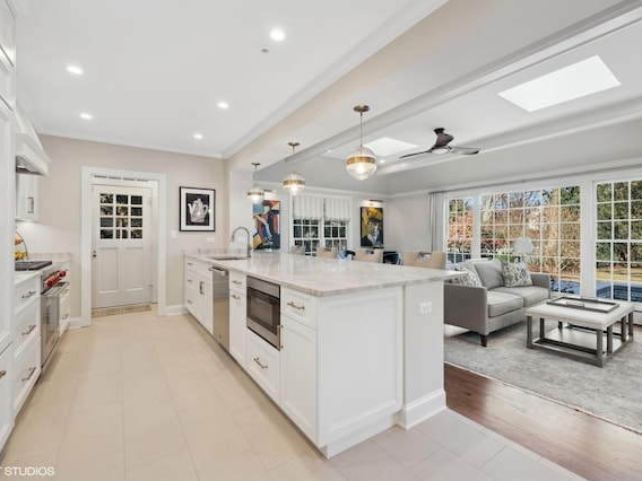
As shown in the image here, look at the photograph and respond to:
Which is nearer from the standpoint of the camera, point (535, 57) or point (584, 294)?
point (535, 57)

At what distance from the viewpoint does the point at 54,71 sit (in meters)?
2.75

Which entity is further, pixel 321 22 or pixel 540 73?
pixel 540 73

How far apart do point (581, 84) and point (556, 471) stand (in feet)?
12.2

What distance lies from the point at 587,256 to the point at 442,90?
161 inches

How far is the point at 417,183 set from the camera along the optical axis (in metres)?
7.40

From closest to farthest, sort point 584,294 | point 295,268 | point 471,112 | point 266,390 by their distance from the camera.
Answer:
point 266,390, point 295,268, point 471,112, point 584,294

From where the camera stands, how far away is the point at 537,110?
3.96 metres

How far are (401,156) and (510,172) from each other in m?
2.01

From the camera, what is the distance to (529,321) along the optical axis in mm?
3266

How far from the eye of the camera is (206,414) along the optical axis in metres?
2.12

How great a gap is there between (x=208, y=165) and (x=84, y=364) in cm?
341

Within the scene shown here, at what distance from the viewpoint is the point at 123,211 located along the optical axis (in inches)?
215

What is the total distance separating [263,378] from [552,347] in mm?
3041

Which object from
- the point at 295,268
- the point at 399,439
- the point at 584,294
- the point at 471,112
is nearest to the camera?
the point at 399,439

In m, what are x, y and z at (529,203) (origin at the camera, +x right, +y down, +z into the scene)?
(3.91, -0.69, 5.72)

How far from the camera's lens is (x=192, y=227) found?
16.8 feet

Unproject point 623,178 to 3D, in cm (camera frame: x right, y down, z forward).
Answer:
(449, -91, 452)

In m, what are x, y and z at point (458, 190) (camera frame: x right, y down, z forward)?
(3.00, -1.10, 6.67)

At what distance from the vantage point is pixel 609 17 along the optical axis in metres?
1.65

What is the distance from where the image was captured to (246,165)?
194 inches

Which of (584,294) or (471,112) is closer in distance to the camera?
(471,112)

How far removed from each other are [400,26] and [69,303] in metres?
4.84
